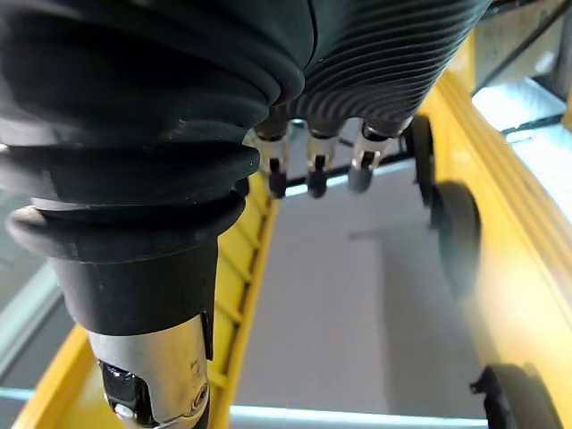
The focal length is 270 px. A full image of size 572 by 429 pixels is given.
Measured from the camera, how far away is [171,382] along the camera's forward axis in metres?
0.085

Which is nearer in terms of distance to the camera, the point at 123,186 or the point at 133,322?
the point at 123,186

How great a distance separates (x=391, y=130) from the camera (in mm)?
104

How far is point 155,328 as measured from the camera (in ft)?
0.261

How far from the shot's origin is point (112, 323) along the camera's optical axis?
0.075m

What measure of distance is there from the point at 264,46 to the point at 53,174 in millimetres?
47

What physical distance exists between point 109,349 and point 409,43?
116mm

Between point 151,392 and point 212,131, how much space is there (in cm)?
7.9

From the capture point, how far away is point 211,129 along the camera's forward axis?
60 mm

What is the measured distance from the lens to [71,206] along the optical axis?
0.059 metres

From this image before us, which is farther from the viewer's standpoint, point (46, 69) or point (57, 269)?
point (57, 269)

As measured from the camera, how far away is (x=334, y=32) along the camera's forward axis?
61 millimetres

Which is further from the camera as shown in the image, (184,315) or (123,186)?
(184,315)

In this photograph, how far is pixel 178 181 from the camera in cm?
5.7

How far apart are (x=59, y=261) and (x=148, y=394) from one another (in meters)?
0.048

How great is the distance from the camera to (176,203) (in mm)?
64

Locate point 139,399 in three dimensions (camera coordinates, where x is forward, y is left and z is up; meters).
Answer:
(0.082, 0.042, -0.053)

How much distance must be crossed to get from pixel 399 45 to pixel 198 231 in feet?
0.221

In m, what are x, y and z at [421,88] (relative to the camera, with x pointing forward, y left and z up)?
(0.084, -0.044, 0.042)

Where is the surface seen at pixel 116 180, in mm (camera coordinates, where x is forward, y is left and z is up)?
(52, 31, 9)

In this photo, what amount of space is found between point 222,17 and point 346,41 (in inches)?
1.25
